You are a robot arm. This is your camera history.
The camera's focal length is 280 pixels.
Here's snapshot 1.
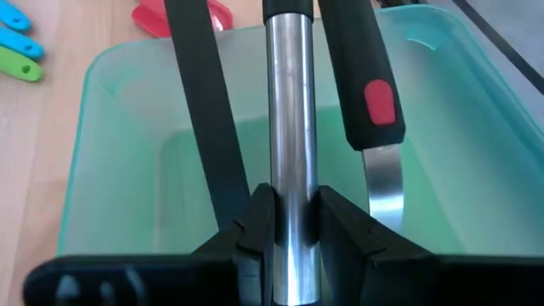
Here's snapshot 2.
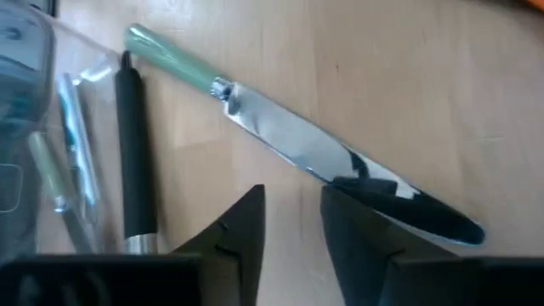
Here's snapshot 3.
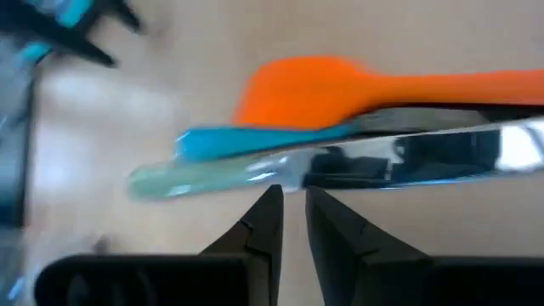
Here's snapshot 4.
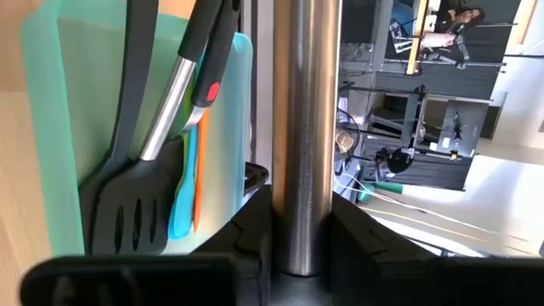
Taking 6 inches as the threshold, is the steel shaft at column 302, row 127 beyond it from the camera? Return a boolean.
False

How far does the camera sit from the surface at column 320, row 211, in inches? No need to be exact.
~3 inches

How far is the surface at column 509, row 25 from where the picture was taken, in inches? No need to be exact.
~103 inches

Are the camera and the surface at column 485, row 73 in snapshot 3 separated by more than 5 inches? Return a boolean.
False

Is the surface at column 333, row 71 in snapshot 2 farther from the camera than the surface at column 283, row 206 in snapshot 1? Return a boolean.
True

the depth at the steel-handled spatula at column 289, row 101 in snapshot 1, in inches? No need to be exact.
~4 inches

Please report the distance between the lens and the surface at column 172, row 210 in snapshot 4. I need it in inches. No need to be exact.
~12 inches

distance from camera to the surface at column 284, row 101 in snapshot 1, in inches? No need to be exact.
~4 inches

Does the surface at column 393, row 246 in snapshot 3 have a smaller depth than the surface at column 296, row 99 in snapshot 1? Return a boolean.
True

